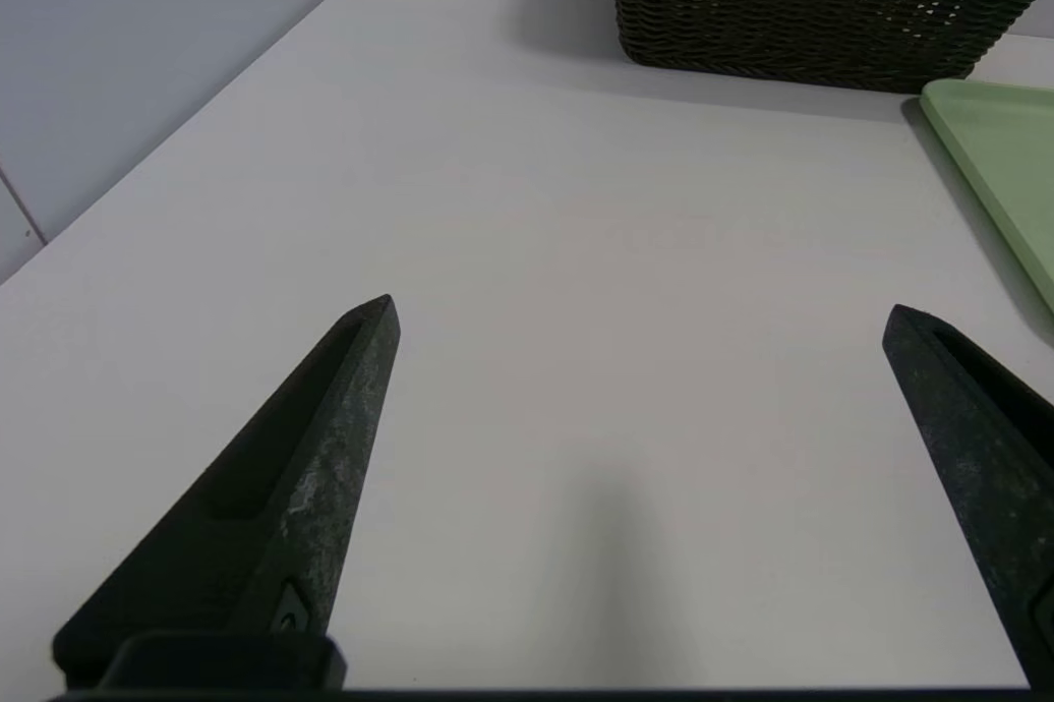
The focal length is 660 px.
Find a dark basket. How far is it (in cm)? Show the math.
Location: (868, 28)
Opposite edges: (620, 31), (1004, 31)
Size in the image = 1004 − 620 = 384 px
Physical size ≈ 23.9 cm
Distance = focal length × physical size / size in the image = 660 × 23.9 / 384 = 41.1 cm
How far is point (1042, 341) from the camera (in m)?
0.272
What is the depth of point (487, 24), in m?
0.486
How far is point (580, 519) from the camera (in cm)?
19.8
